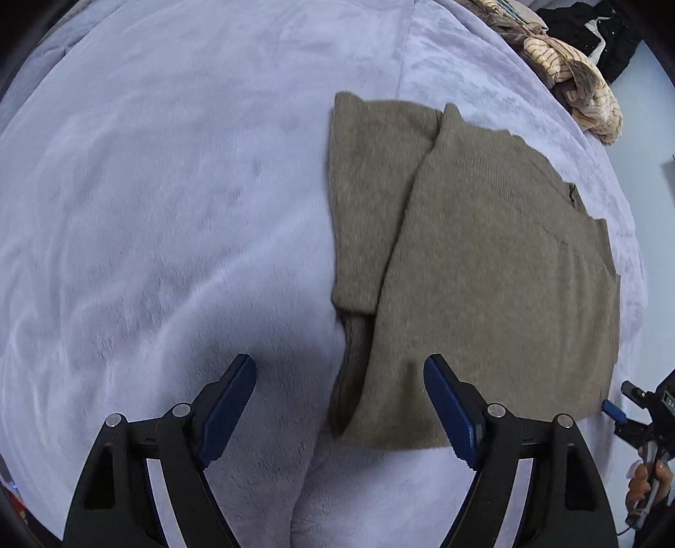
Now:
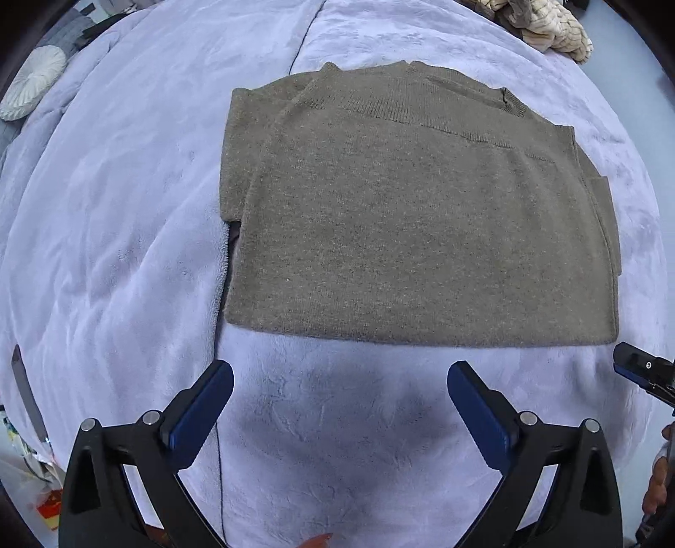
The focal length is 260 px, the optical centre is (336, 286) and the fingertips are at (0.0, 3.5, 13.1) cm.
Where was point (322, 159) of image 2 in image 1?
[466, 242]
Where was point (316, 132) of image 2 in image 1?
[459, 202]
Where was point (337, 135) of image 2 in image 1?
[478, 213]
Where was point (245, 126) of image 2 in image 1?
[361, 157]
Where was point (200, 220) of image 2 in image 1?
[297, 299]
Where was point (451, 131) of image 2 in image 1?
[548, 230]
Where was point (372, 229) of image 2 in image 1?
[499, 335]
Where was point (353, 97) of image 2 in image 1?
[484, 164]
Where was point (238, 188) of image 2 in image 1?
[370, 262]
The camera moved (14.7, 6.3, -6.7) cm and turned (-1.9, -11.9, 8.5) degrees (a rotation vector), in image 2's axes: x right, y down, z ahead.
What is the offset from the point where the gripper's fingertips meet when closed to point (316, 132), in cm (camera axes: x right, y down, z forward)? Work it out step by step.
In image 1: (459, 202)
Lens distortion: too large to triangulate
Depth ~ 23.1 cm
Right of the camera ~ -2.0 cm
Down from the camera ~ -15.7 cm
Offset = (right, down, depth) - fingertips = (-2.0, -15.7, 23.1) - (0.0, 3.5, 13.1) = (-2.0, -19.2, 10.0) cm
Between the fingers? no
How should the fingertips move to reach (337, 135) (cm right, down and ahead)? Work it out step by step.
In image 1: (478, 213)
Lens distortion: too large to triangulate
Depth ~ 23.1 cm
Right of the camera ~ 0.2 cm
Down from the camera ~ -15.3 cm
Offset = (right, down, depth) - fingertips = (0.2, -15.3, 23.1) - (0.0, 3.5, 13.1) = (0.2, -18.8, 10.0) cm
Between the fingers? no
